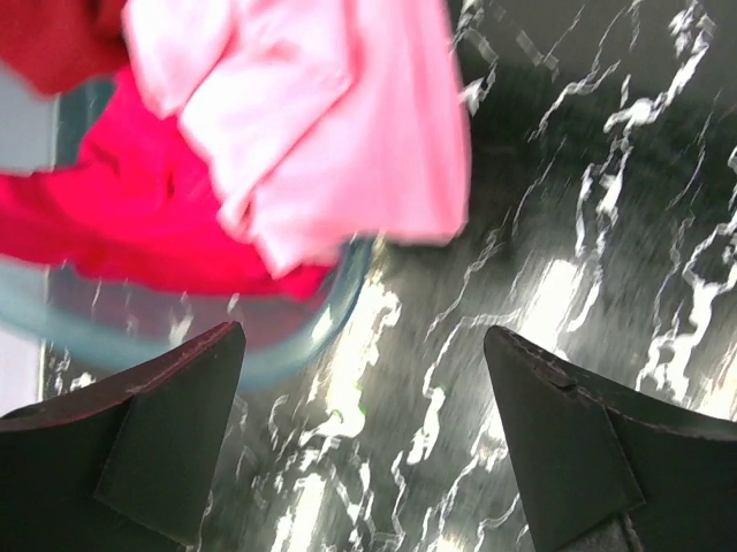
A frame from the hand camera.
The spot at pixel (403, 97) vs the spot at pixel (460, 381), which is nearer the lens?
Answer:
The spot at pixel (403, 97) is nearer.
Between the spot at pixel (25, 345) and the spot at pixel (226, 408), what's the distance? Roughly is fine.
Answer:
About 31 cm apart.
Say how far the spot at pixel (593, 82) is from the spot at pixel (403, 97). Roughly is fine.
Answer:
12 cm
